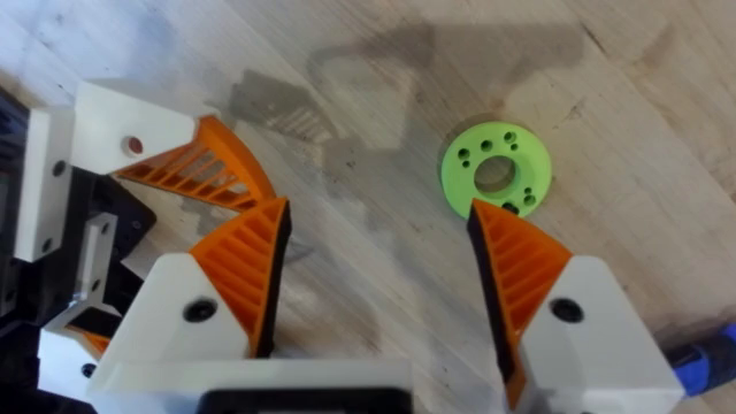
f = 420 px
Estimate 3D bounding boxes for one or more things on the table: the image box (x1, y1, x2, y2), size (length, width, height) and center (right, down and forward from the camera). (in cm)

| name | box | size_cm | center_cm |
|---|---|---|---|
| green round plastic disc | [440, 122, 552, 218] | [8.7, 7.7, 2.0] | [10.6, -3.4, 34.9] |

